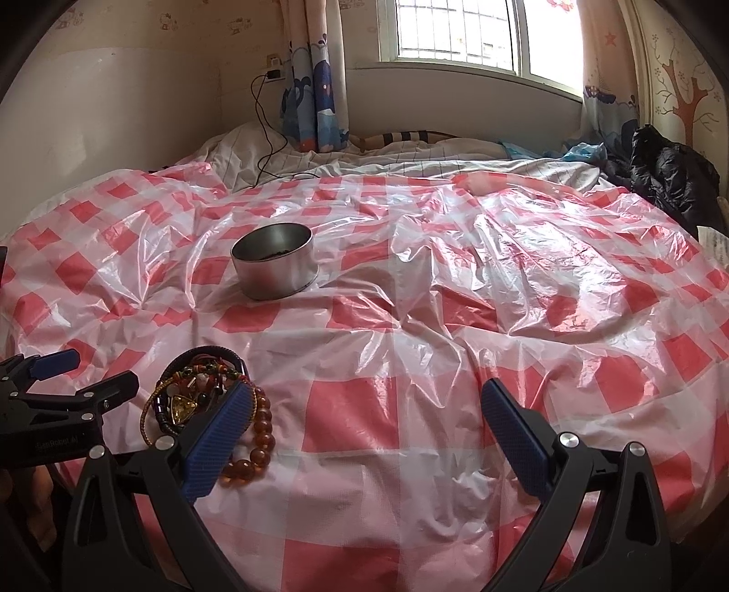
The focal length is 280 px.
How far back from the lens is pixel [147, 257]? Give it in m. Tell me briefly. It's roughly 0.351 meters from the lens.
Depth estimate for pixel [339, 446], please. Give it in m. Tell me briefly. It's about 0.141 meters away.
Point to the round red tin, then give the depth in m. I don't see any round red tin in this image.
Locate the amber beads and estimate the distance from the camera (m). [259, 440], 0.141 meters
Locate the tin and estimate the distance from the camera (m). [275, 269], 0.276 meters
